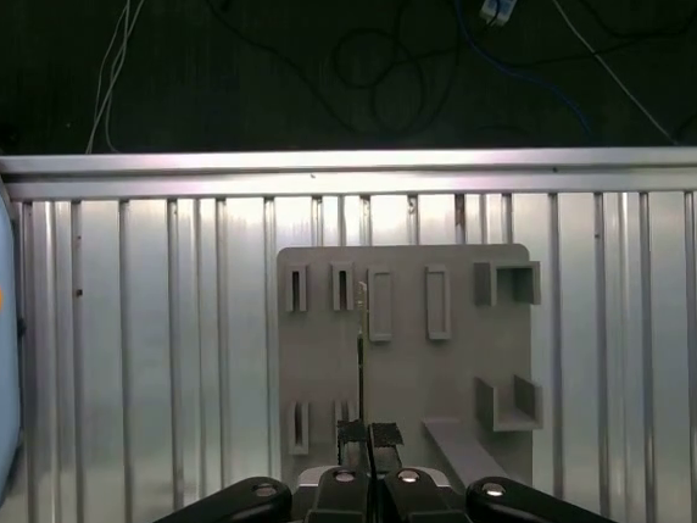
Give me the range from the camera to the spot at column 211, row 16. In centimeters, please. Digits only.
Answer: 121.0
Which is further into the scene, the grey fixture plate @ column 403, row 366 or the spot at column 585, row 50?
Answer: spot at column 585, row 50
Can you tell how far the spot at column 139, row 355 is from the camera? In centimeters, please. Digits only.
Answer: 39.1
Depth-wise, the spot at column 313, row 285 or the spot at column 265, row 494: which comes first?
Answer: spot at column 265, row 494
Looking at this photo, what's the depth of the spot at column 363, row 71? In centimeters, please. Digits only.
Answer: 122.2
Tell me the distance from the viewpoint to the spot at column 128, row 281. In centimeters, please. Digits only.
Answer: 39.2
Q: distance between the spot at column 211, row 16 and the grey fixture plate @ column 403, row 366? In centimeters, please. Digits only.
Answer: 115.0
